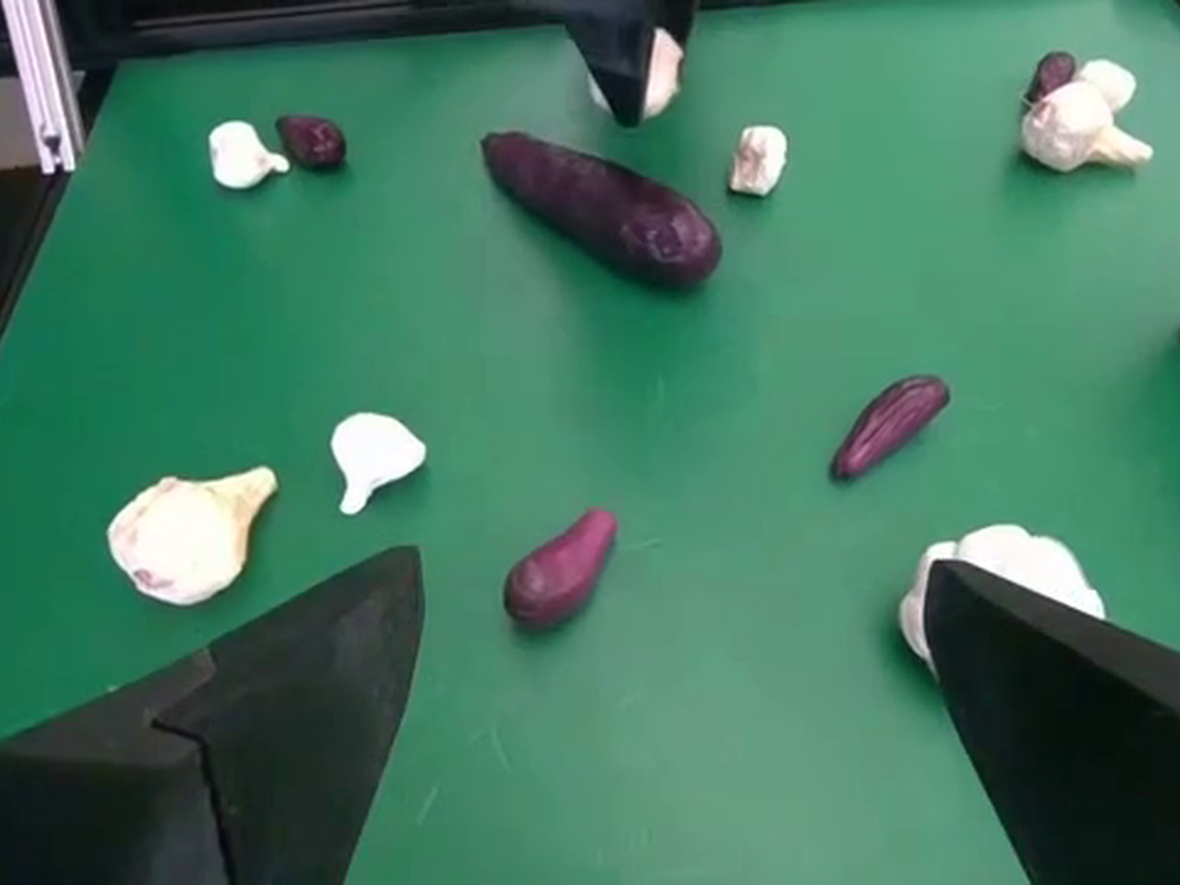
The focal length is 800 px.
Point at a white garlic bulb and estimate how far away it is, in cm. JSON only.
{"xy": [760, 148], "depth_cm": 41.5}
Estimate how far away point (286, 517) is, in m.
0.320
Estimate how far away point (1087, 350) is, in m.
0.365
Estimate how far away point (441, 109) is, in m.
0.486
